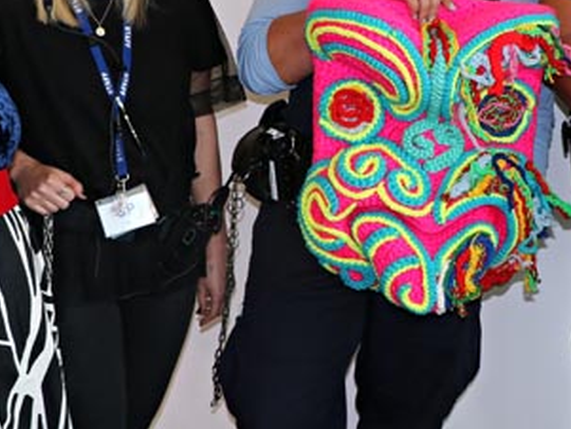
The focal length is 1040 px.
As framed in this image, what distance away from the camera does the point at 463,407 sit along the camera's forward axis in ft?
10.3

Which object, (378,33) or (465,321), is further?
(465,321)

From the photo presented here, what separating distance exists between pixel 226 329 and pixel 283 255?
648 millimetres

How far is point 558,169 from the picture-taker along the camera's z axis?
9.52 ft

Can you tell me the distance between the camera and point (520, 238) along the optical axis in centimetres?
212

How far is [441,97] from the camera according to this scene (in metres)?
2.05

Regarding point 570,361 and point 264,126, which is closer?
point 264,126

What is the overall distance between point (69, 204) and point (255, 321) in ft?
1.65

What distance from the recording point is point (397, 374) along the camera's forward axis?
7.91 ft

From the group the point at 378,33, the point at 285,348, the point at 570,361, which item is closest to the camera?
the point at 378,33

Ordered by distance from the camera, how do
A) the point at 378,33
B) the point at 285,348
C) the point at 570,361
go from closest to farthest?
the point at 378,33, the point at 285,348, the point at 570,361

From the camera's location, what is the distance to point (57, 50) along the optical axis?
7.39 ft

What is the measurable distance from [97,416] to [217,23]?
3.06 ft

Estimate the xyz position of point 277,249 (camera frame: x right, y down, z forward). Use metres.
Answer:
(-0.01, 0.08, 2.39)

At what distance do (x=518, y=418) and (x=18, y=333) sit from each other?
1.63 meters

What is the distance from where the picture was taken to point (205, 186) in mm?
2565

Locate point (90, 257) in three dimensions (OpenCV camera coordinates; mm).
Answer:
(-403, 86, 2274)

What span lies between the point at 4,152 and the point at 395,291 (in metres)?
0.80

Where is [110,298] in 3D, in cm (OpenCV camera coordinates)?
(-37, 18, 231)

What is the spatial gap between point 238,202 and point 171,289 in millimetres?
264

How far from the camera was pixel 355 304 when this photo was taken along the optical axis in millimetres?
2383

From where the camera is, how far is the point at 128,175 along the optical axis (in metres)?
2.30

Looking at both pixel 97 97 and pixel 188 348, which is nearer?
pixel 97 97
